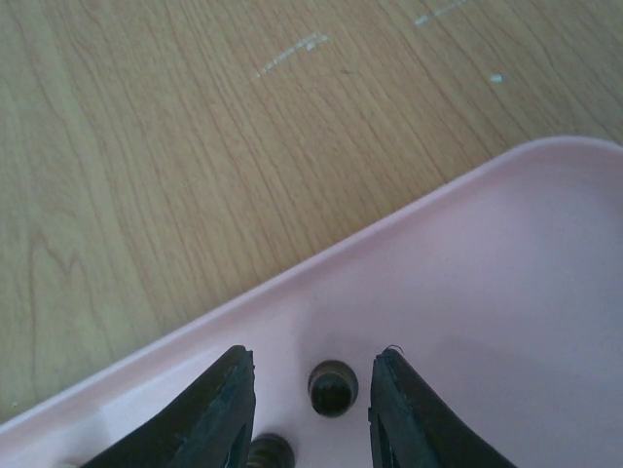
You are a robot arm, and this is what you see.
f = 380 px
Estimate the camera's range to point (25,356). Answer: 13.6 centimetres.
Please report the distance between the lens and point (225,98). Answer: It's 15.7 centimetres away.
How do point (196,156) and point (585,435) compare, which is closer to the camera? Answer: That's point (585,435).
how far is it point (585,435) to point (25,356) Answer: approx 18.4 centimetres
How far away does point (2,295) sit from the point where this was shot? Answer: I'd say 14.3 centimetres.
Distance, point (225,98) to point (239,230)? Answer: 5.8 centimetres
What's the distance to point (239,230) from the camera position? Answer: Roughly 14.0 centimetres from the viewpoint.
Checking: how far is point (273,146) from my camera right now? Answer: It's 14.8 centimetres away.
